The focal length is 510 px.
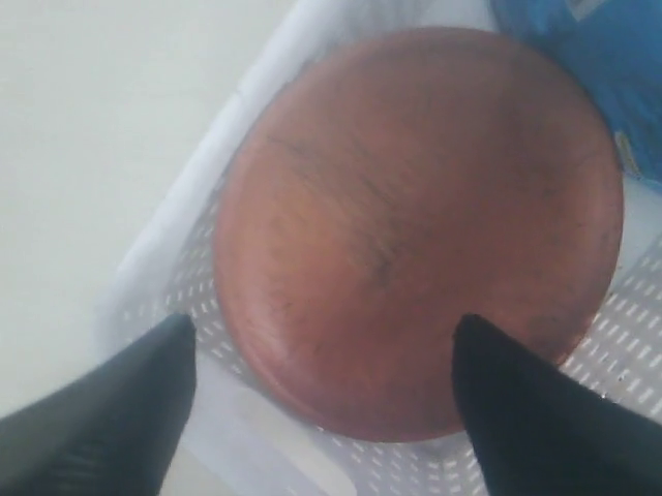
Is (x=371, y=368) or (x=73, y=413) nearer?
(x=73, y=413)

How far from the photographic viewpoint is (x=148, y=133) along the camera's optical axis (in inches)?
9.62

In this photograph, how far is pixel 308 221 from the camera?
170 mm

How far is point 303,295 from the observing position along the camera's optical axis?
0.17m

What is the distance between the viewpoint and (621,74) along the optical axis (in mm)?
154

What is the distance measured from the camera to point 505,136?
17.4cm

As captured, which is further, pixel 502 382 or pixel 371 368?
pixel 371 368

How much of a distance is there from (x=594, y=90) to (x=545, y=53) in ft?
0.07

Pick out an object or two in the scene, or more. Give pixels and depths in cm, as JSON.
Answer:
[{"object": "reddish-brown plate", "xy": [414, 228], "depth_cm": 18.1}]

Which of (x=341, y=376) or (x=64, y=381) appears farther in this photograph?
(x=64, y=381)

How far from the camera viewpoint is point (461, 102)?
170 mm

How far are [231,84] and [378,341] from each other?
0.444ft

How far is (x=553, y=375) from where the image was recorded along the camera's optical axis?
89 millimetres

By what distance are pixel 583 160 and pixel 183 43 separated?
179 mm

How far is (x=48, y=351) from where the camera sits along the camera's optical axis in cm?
25.9

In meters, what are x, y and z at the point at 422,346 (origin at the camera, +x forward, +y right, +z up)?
(0.184, 0.033, -0.044)

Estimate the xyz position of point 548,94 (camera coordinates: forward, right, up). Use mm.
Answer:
(171, 73, 44)

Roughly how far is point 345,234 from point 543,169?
72 millimetres
